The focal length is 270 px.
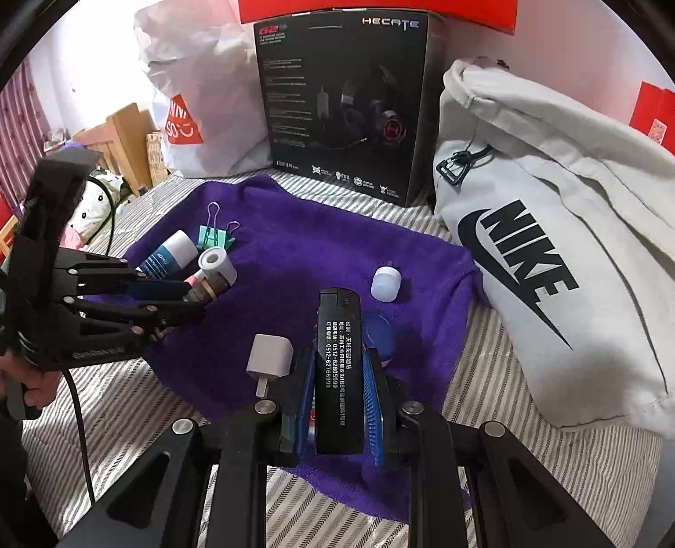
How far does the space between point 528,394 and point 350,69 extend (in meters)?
0.348

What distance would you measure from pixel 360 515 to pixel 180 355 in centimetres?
18.8

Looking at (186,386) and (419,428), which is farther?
(186,386)

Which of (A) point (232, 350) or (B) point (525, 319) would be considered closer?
(B) point (525, 319)

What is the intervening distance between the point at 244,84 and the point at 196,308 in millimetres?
294

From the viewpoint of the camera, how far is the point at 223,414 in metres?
0.162

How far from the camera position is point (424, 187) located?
34.9 cm

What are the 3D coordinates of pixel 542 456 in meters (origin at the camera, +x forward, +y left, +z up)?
(0.130, -0.165, -0.143)

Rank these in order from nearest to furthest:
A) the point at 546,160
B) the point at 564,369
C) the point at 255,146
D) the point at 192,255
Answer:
the point at 564,369 < the point at 546,160 < the point at 192,255 < the point at 255,146

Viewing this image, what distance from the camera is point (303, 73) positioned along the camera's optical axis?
0.246m

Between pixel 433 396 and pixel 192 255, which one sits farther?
pixel 192 255

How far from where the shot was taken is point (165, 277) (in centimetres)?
23.2

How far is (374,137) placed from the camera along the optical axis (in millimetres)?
271

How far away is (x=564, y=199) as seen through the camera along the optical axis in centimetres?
13.6

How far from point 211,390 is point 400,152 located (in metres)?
0.291

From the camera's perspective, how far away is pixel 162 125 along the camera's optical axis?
0.319 meters

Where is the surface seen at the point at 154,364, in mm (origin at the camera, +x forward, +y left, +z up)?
(184, 159, -76)

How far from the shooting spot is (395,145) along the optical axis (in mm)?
265

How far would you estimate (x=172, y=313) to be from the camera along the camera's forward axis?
165 millimetres

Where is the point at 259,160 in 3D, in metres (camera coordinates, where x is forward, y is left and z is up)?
(0.376, 0.119, 0.175)

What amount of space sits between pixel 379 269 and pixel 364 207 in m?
0.122

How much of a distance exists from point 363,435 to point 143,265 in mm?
249

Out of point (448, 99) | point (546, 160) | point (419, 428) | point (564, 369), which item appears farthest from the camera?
point (448, 99)
